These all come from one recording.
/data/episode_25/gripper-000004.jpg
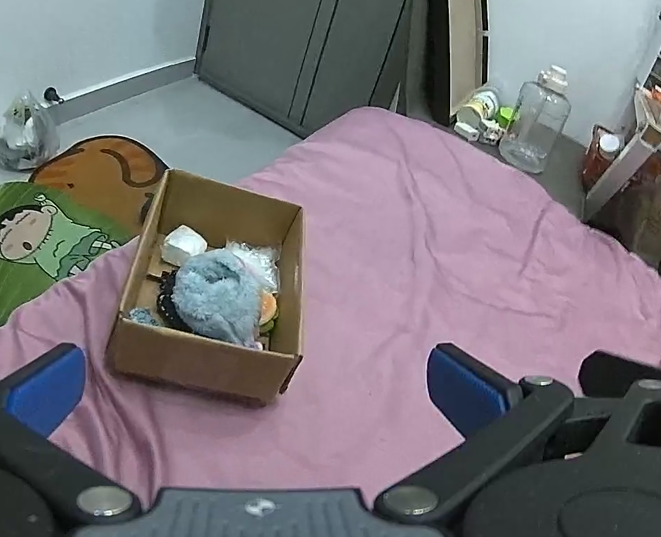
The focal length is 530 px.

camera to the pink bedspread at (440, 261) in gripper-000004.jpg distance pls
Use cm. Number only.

70

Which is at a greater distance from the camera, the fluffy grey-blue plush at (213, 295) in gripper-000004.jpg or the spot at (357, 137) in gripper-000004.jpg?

spot at (357, 137) in gripper-000004.jpg

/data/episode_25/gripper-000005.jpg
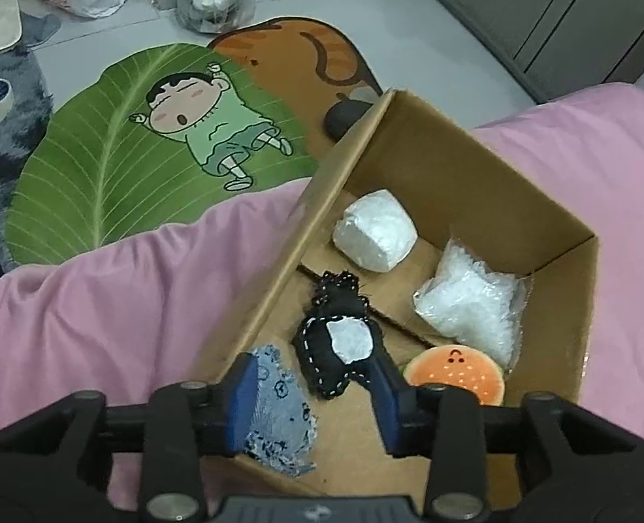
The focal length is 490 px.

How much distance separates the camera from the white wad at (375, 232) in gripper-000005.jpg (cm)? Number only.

28

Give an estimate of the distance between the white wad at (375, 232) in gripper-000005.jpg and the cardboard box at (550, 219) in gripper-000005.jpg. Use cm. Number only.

11

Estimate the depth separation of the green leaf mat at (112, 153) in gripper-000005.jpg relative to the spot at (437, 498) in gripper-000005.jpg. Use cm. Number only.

77

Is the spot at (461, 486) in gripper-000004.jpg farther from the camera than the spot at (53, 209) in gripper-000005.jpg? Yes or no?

no

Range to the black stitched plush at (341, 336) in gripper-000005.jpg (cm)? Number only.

26

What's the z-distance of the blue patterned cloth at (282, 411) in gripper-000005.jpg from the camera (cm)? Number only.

22

